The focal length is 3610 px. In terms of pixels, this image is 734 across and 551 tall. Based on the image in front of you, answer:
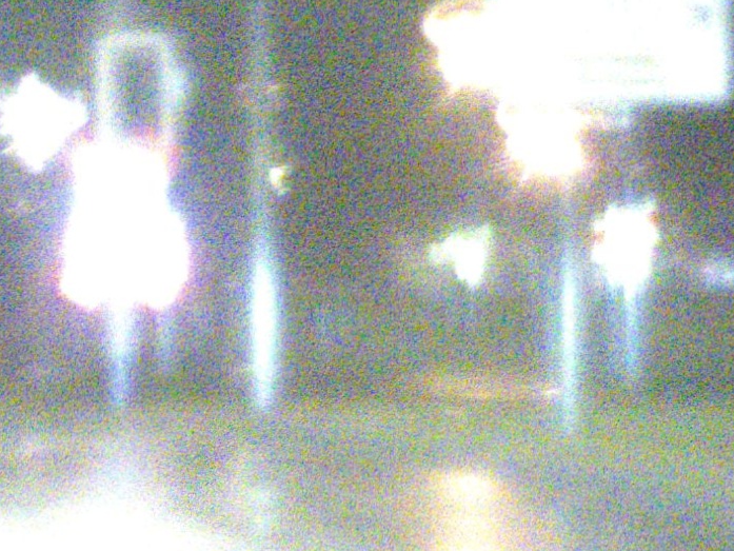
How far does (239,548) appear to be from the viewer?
3111 cm

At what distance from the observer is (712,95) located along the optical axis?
81.1 feet

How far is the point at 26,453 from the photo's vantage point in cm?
3099

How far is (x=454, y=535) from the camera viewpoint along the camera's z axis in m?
24.4

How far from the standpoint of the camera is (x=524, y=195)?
24.2 m

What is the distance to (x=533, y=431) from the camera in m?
27.3

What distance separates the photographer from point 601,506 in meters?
20.8

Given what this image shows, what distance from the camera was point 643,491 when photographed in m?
24.5

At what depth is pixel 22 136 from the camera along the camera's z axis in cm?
3093
